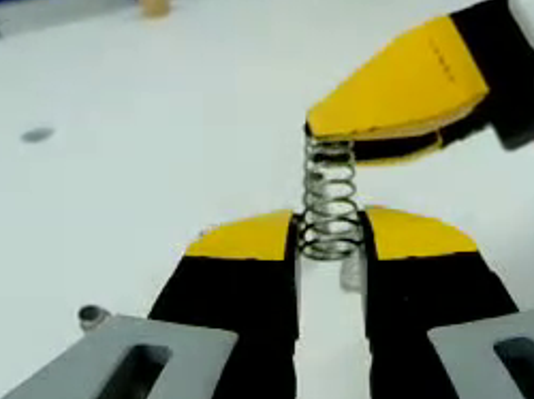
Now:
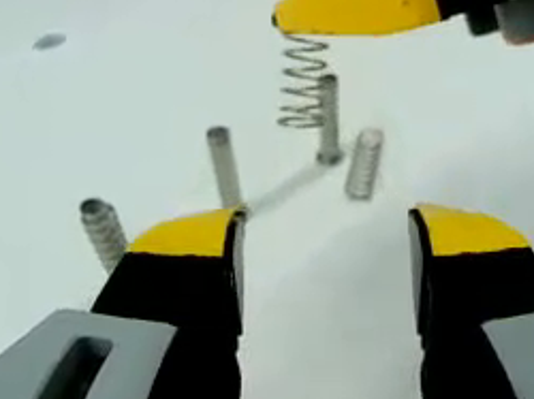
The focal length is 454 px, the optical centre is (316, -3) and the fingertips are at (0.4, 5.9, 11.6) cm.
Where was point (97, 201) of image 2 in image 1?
[94, 308]
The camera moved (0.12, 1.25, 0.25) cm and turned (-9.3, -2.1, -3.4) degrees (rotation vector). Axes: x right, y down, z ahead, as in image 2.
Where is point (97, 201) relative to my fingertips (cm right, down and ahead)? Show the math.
Match in image 1: (94, 308)
Lens distortion: too large to triangulate
Depth ≈ 15.5 cm
Right of the camera ≈ -8.9 cm
Down from the camera ≈ 8.3 cm
From the fingertips = (right, down, depth) − fingertips = (-8.9, 8.3, 15.5) − (0.4, 5.9, 11.6) = (-9.3, 2.4, 3.9) cm
Between the fingers? no
